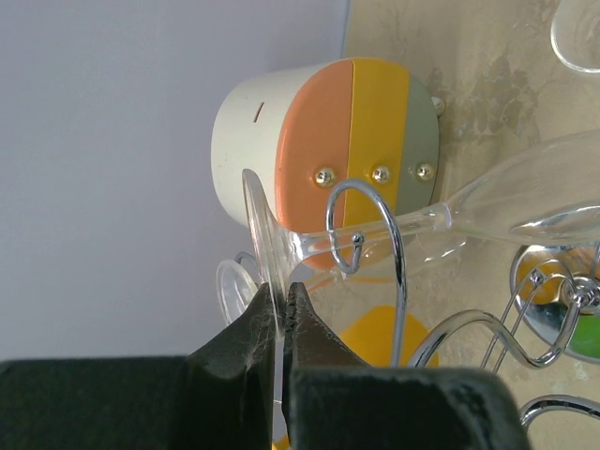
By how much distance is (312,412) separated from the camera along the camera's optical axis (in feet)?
0.099

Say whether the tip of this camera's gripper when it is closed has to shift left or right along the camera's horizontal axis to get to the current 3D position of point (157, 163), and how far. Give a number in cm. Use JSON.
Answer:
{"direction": "left", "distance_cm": 20.3}

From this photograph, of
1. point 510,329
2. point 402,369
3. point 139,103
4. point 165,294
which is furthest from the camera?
point 165,294

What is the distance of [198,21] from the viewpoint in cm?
48.1

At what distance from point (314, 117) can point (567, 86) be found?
25.6 cm

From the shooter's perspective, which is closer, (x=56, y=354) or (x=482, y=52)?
(x=482, y=52)

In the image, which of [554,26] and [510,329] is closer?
[554,26]

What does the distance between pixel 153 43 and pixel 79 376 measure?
0.526 meters

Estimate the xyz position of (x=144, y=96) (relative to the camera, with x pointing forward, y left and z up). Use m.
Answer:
(0.479, 0.212, 0.175)

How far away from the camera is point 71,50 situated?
420mm

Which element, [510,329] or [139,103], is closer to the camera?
[510,329]

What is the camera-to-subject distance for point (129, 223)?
0.528 metres

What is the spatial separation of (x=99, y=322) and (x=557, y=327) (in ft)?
1.988

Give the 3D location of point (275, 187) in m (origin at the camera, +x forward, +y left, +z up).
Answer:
(0.341, 0.028, 0.037)

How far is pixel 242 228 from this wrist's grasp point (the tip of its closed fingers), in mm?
501

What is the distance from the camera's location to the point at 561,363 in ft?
1.299

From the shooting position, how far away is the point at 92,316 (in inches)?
21.52

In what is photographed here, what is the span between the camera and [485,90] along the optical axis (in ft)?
1.383

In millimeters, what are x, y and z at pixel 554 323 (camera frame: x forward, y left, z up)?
(372, -258, -99)

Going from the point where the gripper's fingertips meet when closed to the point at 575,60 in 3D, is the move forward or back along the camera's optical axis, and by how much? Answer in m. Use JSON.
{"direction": "forward", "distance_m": 0.060}

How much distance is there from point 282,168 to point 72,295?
1.297 feet

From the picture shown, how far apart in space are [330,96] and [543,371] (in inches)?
15.22

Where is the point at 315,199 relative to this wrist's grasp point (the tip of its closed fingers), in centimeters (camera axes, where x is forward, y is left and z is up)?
(21.2, -1.9, 5.3)

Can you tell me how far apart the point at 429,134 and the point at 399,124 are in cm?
6.1

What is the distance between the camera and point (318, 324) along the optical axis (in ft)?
0.319

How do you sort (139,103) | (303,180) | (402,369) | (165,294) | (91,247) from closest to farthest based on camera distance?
(402,369) < (303,180) < (139,103) < (91,247) < (165,294)

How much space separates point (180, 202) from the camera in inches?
22.02
